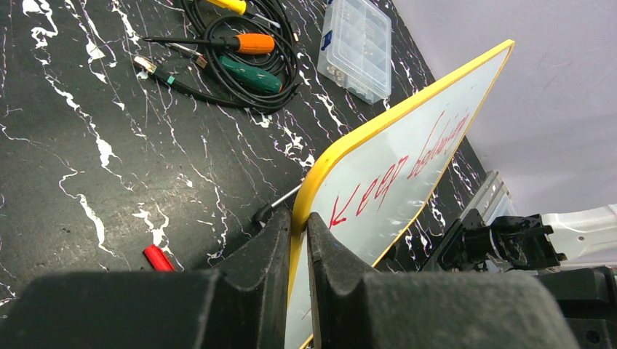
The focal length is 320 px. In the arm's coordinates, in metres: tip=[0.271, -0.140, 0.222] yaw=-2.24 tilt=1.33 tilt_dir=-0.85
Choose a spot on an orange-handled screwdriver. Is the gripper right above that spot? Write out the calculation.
Orange-handled screwdriver: at (251, 43)
Going straight down, the gripper lands at: (297, 215)
Gap right in the image ≈ 0.046 m (as if seen from straight overhead; perspective puts the point's pixel left of the landing spot)
Gap up in the image ≈ 0.281 m
Image right, in the arm's axes = (cos(yaw), sin(yaw)) = (cos(-2.24), sin(-2.24)) = (-0.620, -0.784)
Image up, in the arm's axes = (-sin(yaw), cos(yaw)) = (0.784, -0.620)
Move = gap right × image right + gap up × image up = 0.046 × (-0.620, -0.784) + 0.281 × (0.784, -0.620) = (0.192, -0.210) m
Target = tip + move = (0.271, -0.140) + (0.192, -0.210) = (0.463, -0.350) m
Distance to move = √(0.192² + (-0.210)²) = 0.285 m
Lined up (within 0.02 m)? 0.285 ≥ 0.02, so no
